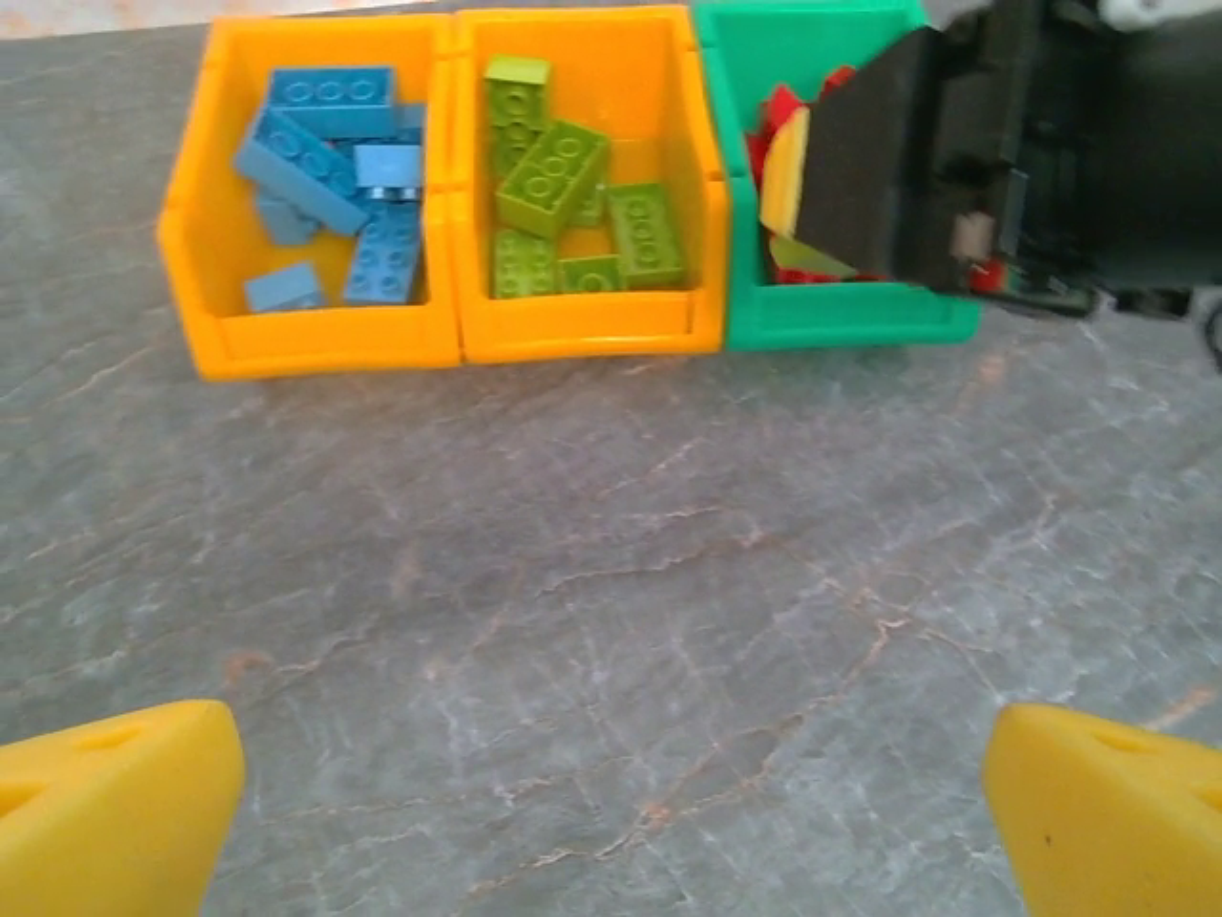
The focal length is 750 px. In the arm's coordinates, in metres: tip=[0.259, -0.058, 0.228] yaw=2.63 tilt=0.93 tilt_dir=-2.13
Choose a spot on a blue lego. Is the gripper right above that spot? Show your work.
Blue lego: at (281, 291)
Where the gripper would land: (586, 810)
Offset right in the image: about -0.146 m
Offset up in the image: about 0.223 m
Image right, in the arm's axes = (cos(yaw), sin(yaw)) = (cos(2.63), sin(2.63)) = (-0.872, 0.490)
Image up, in the arm's axes = (-sin(yaw), cos(yaw)) = (-0.490, -0.872)
Move = offset right * image right + offset up * image up = -0.146 * (-0.872, 0.490) + 0.223 * (-0.490, -0.872) = (0.018, -0.266) m
Goal = tip + move = (0.259, -0.058) + (0.018, -0.266) = (0.277, -0.324) m
Length of the move = sqrt(0.018^2 + (-0.266)^2) = 0.267 m
Lined up (within 0.02 m)? 0.267 >= 0.02, so no
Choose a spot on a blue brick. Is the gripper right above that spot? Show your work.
Blue brick: at (337, 104)
Where the gripper would land: (586, 810)
Offset right in the image: about -0.130 m
Offset up in the image: about 0.327 m
Image right, in the arm's axes = (cos(yaw), sin(yaw)) = (cos(2.63), sin(2.63)) = (-0.872, 0.490)
Image up, in the arm's axes = (-sin(yaw), cos(yaw)) = (-0.490, -0.872)
Move = offset right * image right + offset up * image up = -0.130 * (-0.872, 0.490) + 0.327 * (-0.490, -0.872) = (-0.047, -0.349) m
Goal = tip + move = (0.259, -0.058) + (-0.047, -0.349) = (0.212, -0.407) m
Length of the move = sqrt((-0.047)^2 + (-0.349)^2) = 0.352 m
Lined up (within 0.02 m)? 0.352 >= 0.02, so no
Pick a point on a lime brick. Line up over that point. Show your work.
Lime brick: at (545, 190)
Where the gripper would land: (586, 810)
Offset right in the image: about -0.022 m
Offset up in the image: about 0.287 m
Image right, in the arm's axes = (cos(yaw), sin(yaw)) = (cos(2.63), sin(2.63)) = (-0.872, 0.490)
Image up, in the arm's axes = (-sin(yaw), cos(yaw)) = (-0.490, -0.872)
Move = offset right * image right + offset up * image up = -0.022 * (-0.872, 0.490) + 0.287 * (-0.490, -0.872) = (-0.121, -0.261) m
Goal = tip + move = (0.259, -0.058) + (-0.121, -0.261) = (0.138, -0.319) m
Length of the move = sqrt((-0.121)^2 + (-0.261)^2) = 0.288 m
Lined up already (within 0.02 m)? 0.288 >= 0.02, so no
